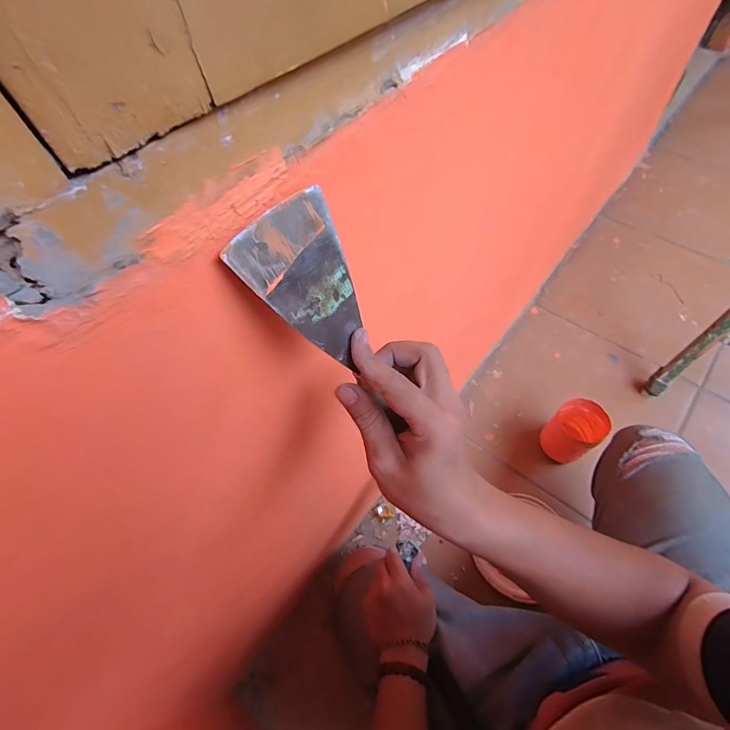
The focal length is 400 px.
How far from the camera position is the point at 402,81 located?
243 mm

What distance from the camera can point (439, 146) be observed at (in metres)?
1.005

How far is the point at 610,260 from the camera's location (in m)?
1.061

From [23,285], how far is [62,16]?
0.089 meters

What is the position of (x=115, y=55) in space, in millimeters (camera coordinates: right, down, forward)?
(-82, -102, 131)

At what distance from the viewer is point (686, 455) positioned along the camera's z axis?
1.767 ft

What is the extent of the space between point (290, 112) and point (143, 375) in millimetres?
156

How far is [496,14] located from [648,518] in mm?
564

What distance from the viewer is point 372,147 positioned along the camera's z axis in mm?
983

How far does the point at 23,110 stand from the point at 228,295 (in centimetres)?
11.0

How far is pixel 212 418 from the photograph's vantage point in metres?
0.273

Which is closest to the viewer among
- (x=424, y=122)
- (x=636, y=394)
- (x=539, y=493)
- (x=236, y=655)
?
(x=236, y=655)

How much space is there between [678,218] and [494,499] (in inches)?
49.74

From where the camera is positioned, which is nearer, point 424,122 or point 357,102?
point 357,102

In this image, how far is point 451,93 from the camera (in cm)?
94.6

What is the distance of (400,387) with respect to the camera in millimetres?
250

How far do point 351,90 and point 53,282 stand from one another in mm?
173

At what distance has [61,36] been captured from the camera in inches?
4.72

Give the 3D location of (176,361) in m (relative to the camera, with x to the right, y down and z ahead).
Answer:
(-0.106, -0.002, 0.223)

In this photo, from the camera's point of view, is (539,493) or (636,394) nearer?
(539,493)

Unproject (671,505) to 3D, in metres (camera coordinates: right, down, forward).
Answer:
(0.378, 0.173, 0.491)

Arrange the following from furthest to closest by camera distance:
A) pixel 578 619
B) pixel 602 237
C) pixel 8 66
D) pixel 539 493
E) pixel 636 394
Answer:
1. pixel 602 237
2. pixel 636 394
3. pixel 539 493
4. pixel 578 619
5. pixel 8 66

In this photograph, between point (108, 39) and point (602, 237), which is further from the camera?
point (602, 237)
